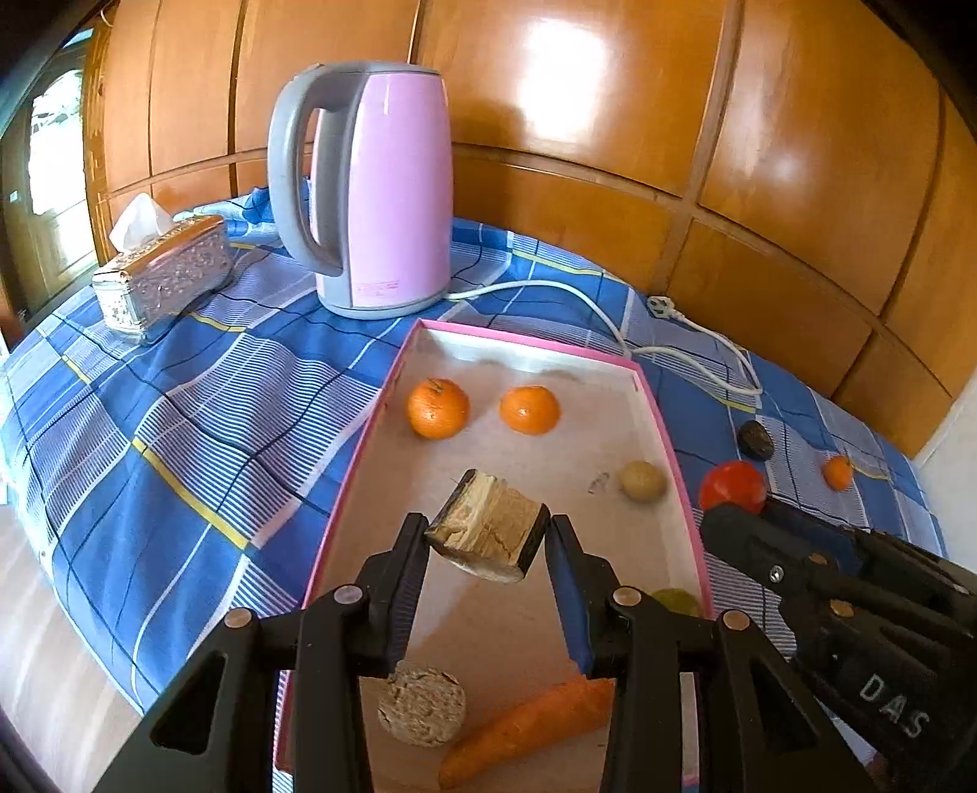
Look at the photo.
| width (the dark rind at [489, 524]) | 1.2 in |
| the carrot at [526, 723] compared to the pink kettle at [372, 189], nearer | the carrot |
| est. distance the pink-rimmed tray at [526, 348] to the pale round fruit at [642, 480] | 5.5 in |
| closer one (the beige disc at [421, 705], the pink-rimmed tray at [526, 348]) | the beige disc |
